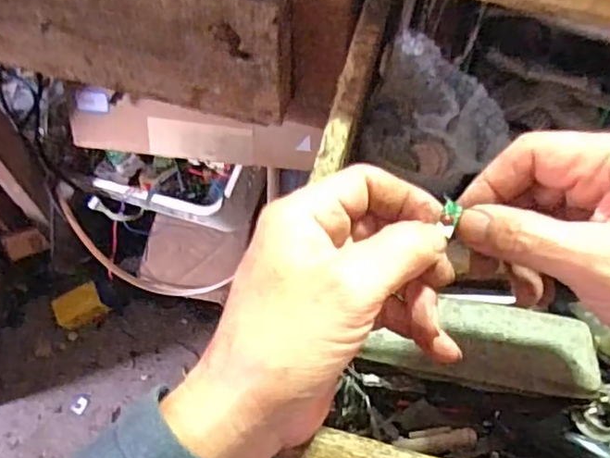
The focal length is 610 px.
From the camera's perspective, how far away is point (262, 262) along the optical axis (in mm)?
246

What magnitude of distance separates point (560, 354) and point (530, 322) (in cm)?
2.5

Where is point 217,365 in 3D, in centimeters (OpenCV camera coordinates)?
(-3.4, 5.3, 23.4)

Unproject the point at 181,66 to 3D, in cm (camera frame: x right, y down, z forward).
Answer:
(-9.1, -12.1, 44.8)

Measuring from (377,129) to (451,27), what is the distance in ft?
0.319

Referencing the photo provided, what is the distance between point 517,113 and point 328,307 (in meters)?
0.260

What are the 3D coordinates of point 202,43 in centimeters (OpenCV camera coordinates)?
(-7.1, -12.9, 41.9)

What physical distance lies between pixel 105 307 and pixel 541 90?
0.823 meters

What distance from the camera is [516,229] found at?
25.3cm

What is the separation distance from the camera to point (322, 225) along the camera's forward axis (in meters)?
0.259

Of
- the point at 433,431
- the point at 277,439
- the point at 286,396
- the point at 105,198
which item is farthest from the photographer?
the point at 105,198

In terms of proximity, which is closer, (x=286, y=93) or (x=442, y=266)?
(x=442, y=266)

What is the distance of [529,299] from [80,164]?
2.514 feet

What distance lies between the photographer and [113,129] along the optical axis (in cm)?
77.0

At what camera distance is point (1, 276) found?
109.8 centimetres

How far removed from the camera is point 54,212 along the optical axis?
894mm

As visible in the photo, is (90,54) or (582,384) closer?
(582,384)

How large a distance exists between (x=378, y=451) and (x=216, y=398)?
8.8cm

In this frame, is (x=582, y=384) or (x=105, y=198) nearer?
(x=582, y=384)

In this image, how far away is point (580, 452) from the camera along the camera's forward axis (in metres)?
0.359

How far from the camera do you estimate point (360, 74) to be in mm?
364

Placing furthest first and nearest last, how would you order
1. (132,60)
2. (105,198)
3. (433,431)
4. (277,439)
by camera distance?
(105,198)
(132,60)
(433,431)
(277,439)

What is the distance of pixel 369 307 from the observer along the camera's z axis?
23.1 centimetres
